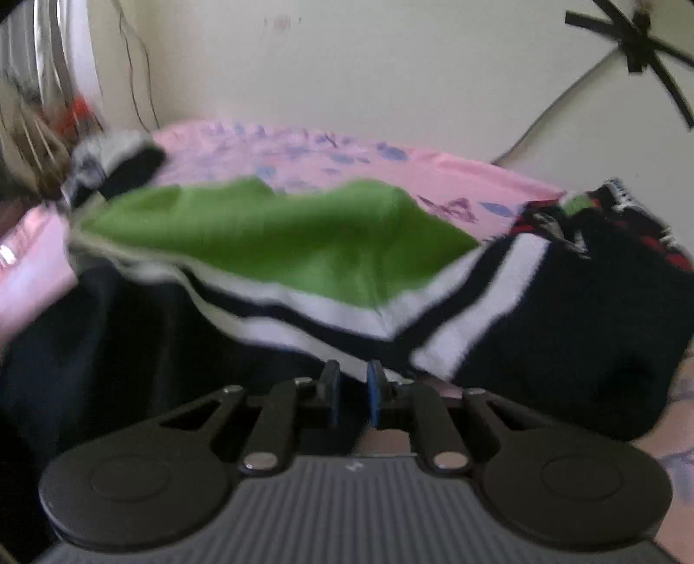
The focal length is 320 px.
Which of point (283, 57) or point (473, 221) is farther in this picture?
point (283, 57)

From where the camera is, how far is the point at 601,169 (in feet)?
0.887

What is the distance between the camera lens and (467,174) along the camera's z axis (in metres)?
0.365

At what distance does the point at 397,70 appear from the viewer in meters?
0.344

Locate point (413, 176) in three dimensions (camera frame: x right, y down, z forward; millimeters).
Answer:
(68, -134, 367)

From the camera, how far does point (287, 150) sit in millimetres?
446

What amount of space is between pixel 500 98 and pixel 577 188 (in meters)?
0.139

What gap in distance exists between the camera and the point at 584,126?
10.04 inches

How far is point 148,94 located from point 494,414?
101.4cm

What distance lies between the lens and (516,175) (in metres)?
0.336

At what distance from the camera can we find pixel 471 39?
0.266 metres

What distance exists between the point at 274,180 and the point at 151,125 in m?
0.692

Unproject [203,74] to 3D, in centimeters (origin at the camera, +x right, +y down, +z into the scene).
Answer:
(-32.7, -45.6, 51.8)

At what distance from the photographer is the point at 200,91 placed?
555 millimetres

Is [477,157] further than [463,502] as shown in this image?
Yes

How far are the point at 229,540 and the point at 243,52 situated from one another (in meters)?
0.639

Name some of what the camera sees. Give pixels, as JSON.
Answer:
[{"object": "cable", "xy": [597, 67]}]

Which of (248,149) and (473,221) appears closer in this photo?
(473,221)
